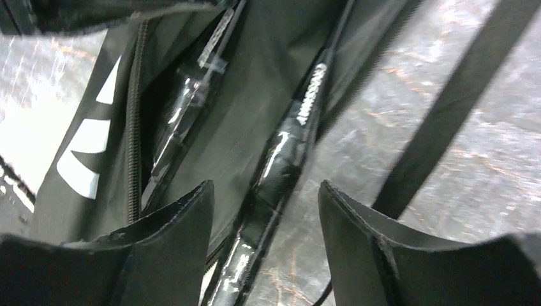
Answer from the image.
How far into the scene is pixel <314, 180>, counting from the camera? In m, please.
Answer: It's roughly 0.168 m from the lens.
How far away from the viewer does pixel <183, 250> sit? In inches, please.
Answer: 3.6 in.
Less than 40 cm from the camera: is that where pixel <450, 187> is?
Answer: yep
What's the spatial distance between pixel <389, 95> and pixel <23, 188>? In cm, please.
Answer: approx 24.8 cm
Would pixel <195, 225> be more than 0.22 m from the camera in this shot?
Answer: nope
